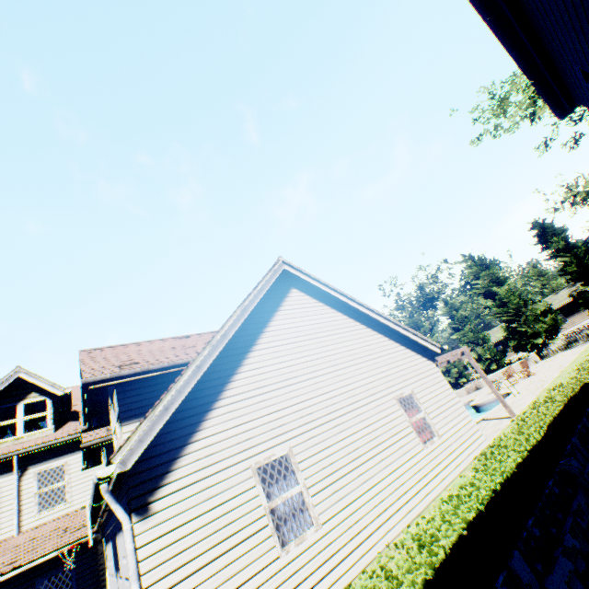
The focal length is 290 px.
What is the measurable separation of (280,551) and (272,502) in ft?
2.41

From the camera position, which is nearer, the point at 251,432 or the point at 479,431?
the point at 251,432

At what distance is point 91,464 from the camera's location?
37.8ft

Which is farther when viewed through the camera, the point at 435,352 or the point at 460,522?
the point at 435,352

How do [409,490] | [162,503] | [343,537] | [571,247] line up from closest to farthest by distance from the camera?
[162,503] → [343,537] → [409,490] → [571,247]

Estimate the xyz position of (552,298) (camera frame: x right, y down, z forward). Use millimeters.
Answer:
(42130, 676, 48062)

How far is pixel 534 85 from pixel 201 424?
10375 mm

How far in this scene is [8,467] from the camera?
11219mm

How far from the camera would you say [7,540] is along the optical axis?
10078mm

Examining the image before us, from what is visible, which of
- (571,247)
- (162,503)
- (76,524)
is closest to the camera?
(162,503)

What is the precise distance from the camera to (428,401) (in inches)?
380

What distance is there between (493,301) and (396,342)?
29985 millimetres

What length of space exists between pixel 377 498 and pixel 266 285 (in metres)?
6.01

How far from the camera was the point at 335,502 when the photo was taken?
628 cm

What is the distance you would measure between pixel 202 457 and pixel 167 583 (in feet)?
5.62

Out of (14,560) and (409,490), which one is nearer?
(409,490)

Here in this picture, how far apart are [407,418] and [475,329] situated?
33316mm

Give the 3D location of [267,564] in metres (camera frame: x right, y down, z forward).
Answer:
(-0.47, 4.68, 5.10)

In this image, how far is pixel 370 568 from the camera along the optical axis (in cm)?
557

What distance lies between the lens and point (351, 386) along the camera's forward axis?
849 cm

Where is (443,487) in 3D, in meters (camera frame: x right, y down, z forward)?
(3.97, 5.15, 7.86)

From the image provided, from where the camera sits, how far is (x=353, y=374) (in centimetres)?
883

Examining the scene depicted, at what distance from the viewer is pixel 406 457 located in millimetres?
7875
